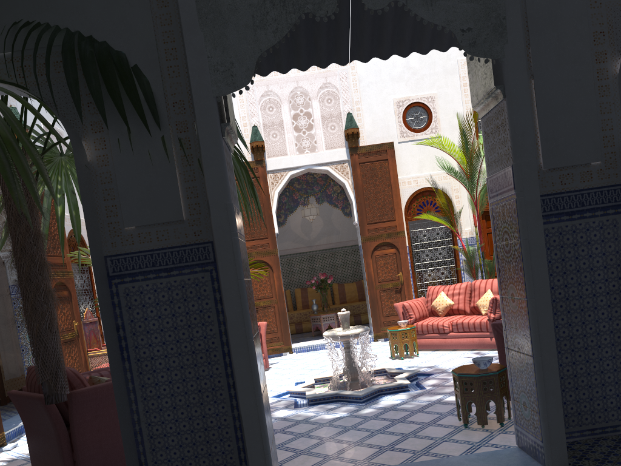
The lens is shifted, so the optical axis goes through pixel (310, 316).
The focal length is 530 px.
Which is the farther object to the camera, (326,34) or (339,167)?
(339,167)

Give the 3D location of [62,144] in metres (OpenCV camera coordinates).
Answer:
(-2.88, -2.00, 6.17)

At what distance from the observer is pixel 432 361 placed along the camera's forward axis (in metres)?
5.17

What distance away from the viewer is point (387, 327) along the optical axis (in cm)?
694

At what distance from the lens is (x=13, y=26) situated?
2.20 m

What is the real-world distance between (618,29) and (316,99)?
16.1 feet

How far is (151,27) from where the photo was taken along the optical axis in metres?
2.22

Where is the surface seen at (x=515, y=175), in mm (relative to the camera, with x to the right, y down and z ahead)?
(780, -538, 2023)

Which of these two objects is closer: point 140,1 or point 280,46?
point 140,1

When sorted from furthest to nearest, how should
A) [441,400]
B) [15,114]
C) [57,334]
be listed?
[15,114] > [441,400] > [57,334]

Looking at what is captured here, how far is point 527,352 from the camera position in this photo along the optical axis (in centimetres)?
214

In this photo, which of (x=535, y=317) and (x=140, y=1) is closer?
(x=535, y=317)

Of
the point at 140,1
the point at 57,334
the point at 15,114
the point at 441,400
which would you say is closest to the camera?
the point at 140,1

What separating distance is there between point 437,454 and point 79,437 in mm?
1944

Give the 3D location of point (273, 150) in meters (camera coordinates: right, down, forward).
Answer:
(-0.48, -2.12, 6.79)

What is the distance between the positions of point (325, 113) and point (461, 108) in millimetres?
1746

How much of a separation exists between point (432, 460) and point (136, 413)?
1326 millimetres

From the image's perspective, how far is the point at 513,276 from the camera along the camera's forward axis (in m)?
2.16

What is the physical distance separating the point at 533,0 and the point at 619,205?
94 cm

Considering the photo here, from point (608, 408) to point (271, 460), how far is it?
1532mm

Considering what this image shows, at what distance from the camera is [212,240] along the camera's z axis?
2.29m

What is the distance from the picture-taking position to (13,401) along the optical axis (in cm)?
325

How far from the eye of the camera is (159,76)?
7.32 feet
